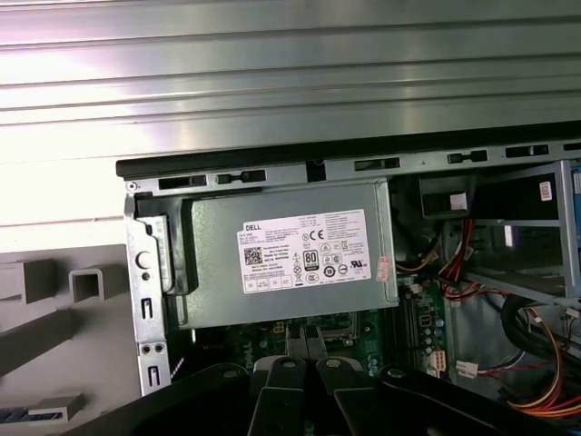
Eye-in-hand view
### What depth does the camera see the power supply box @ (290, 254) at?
The camera sees the power supply box @ (290, 254) at a depth of 22 centimetres.

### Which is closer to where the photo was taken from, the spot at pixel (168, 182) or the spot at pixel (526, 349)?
Of the two, the spot at pixel (168, 182) and the spot at pixel (526, 349), the one nearest the camera is the spot at pixel (168, 182).

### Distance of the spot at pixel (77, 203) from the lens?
From the lens, the spot at pixel (77, 203) is about 37 centimetres away.

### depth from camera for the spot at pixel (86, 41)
The estimated depth of the spot at pixel (86, 41) from the camera is 37 centimetres.

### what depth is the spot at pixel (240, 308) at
The camera sees the spot at pixel (240, 308) at a depth of 22 centimetres.

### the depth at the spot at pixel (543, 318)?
The picture puts the spot at pixel (543, 318) at a depth of 39 centimetres.

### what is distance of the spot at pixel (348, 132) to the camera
The range from the camera to the spot at pixel (348, 132) is 38 centimetres.

